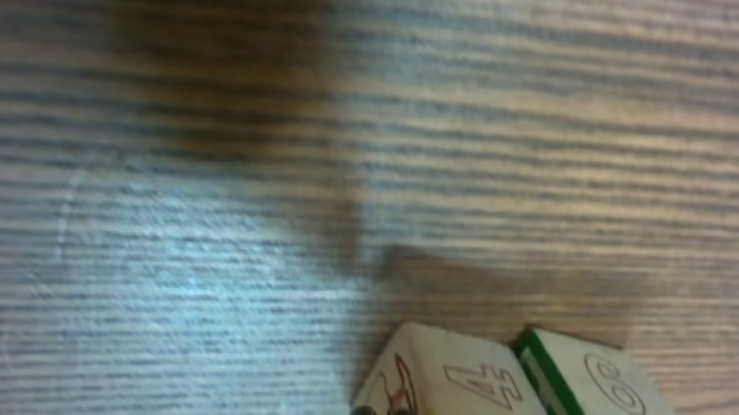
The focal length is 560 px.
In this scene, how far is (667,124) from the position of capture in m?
0.11

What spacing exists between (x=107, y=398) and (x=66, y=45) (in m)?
0.07

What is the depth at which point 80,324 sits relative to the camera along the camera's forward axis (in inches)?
4.18

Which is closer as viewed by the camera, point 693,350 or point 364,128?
point 364,128

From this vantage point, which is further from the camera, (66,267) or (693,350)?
(693,350)

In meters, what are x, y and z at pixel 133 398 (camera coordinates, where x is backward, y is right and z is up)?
(-0.117, -0.050, -0.041)

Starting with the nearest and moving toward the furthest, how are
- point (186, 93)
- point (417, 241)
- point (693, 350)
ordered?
point (186, 93) → point (417, 241) → point (693, 350)

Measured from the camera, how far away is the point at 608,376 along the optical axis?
0.393 ft

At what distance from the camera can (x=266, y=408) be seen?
12.5 cm

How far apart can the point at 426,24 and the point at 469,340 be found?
0.07 metres

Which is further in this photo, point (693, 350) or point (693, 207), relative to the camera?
point (693, 350)

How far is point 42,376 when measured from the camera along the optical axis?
0.11m

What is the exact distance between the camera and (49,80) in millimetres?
85

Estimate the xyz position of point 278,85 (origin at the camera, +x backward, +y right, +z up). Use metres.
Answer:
(-0.091, -0.015, 0.020)

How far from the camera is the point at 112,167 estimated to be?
93 mm

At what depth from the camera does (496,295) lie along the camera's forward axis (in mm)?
121

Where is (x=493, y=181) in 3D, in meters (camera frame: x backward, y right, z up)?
(-0.107, 0.024, 0.005)

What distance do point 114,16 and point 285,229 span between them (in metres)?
0.04

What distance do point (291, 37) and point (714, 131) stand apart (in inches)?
3.31

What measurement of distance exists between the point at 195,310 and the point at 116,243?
0.066ft

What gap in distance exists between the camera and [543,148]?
0.10 m

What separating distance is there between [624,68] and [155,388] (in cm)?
11.2

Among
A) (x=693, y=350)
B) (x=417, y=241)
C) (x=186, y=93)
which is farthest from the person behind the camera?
(x=693, y=350)
